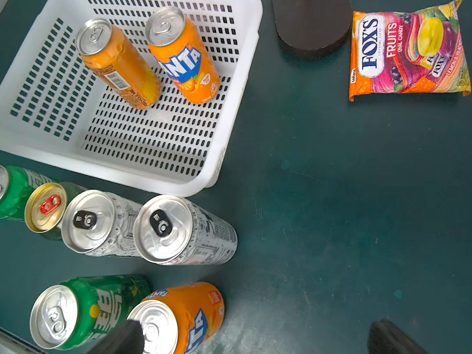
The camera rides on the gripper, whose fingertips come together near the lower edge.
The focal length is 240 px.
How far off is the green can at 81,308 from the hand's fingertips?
~222 mm
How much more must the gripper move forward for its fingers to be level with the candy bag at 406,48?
~321 mm
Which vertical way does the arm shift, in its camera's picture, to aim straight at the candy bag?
up
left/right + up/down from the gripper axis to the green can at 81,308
left: 168 mm, down: 104 mm
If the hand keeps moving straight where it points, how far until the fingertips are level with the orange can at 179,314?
~87 mm
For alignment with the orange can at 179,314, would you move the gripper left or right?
left
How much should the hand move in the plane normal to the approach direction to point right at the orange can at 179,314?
left: 66 mm, down: 95 mm
